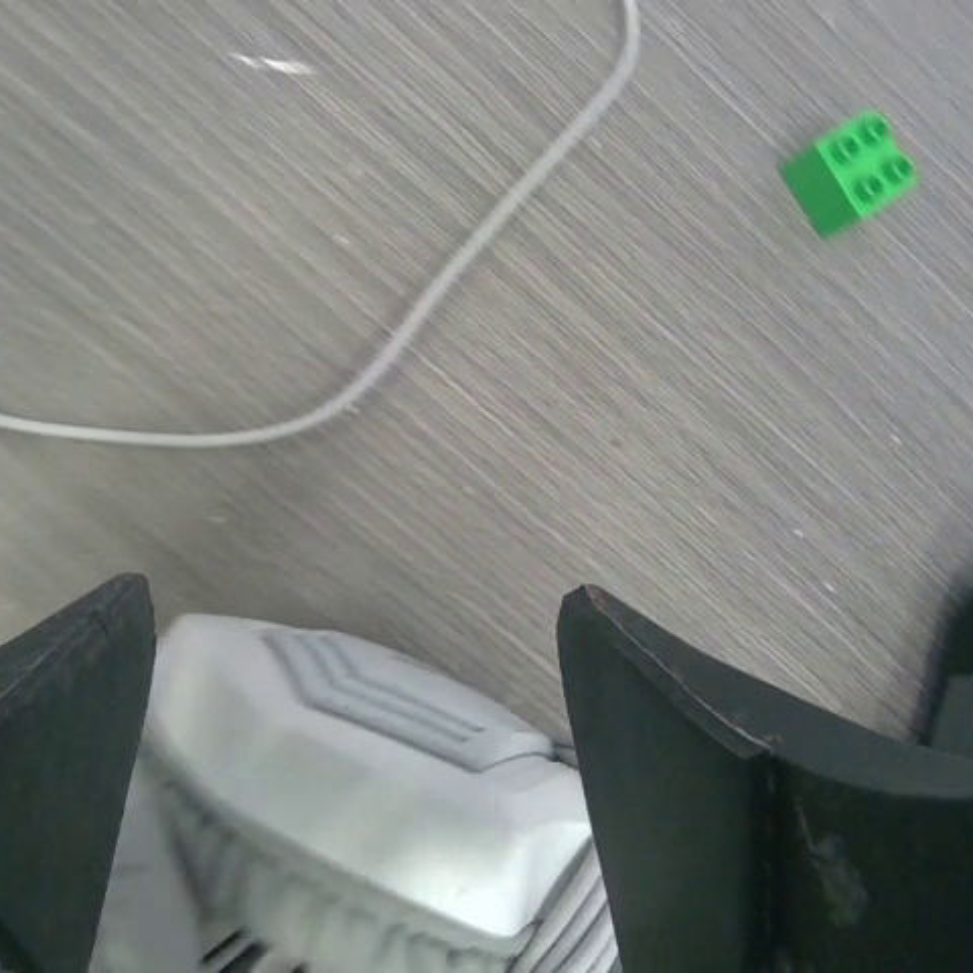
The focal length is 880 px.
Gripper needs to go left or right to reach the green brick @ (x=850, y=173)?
Right.
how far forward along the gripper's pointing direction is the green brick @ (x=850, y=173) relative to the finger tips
0.204 metres.
